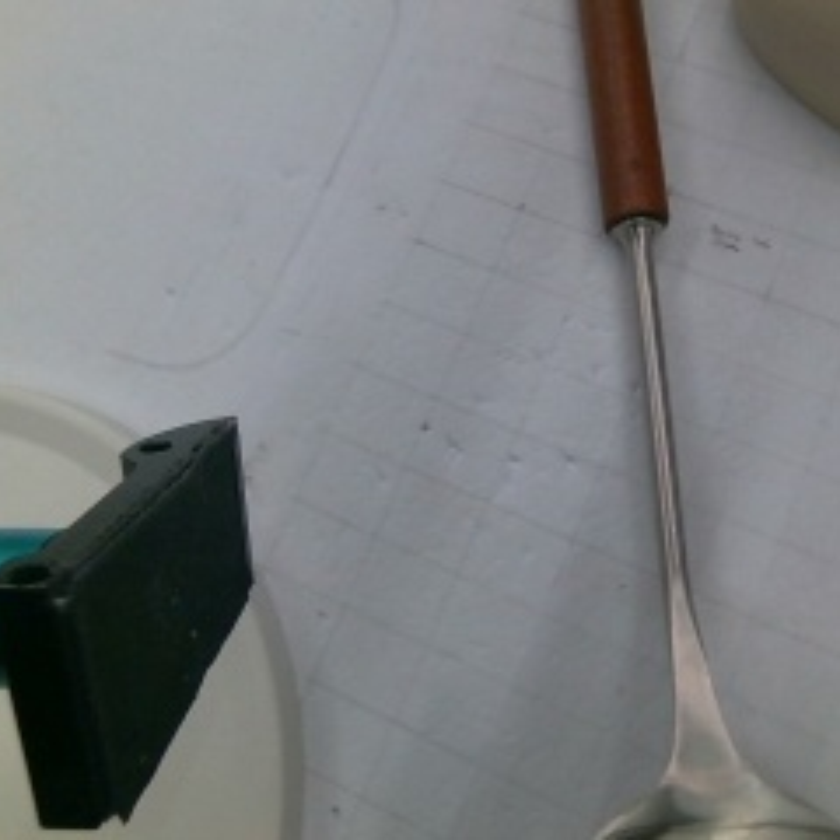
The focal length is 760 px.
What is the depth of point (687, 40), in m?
0.218
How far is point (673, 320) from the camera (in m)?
0.202
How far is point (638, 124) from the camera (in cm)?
19.7
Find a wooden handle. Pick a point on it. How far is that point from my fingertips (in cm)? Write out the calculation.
Where the fingertips would meet: at (548, 468), depth: about 11.4 cm
Wooden handle: at (614, 43), depth: about 20.2 cm
Forward = object depth - fingertip depth = 20.2 - 11.4 = 8.8 cm
Right of the fingertips: about 2.5 cm
Down from the fingertips: about -10.8 cm
Total distance = sqrt(forward^2 + right^2 + down^2) = sqrt(8.8^2 + 2.5^2 + (-10.8)^2) = 14.2 cm
